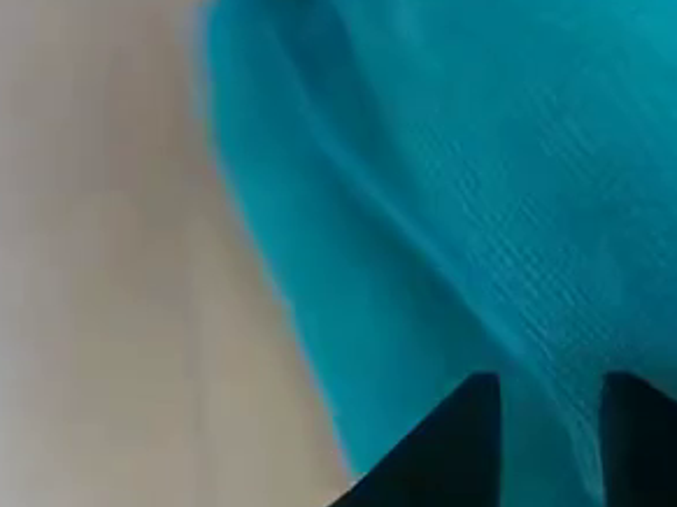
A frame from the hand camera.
> The surface at (x=159, y=326) vs the surface at (x=492, y=454): how much deeper into the scene is the first?
A. 36.1 cm B. 9.9 cm C. 5.2 cm D. 18.9 cm
B.
> Camera-to-surface at (x=112, y=166) range?
A. 9.9 cm B. 19.6 cm
B.
> I'm wondering how far the surface at (x=159, y=326) is from the surface at (x=492, y=454).
A. 51.5 cm B. 5.3 cm C. 24.1 cm D. 11.3 cm
D.
> For my depth test, please say which of the surface at (x=22, y=436) and the surface at (x=273, y=498) is the farther object.
A. the surface at (x=22, y=436) B. the surface at (x=273, y=498)
A.
> What's the distance from my viewpoint to the surface at (x=198, y=68)?
A. 4.6 cm B. 9.3 cm C. 19.0 cm
C.
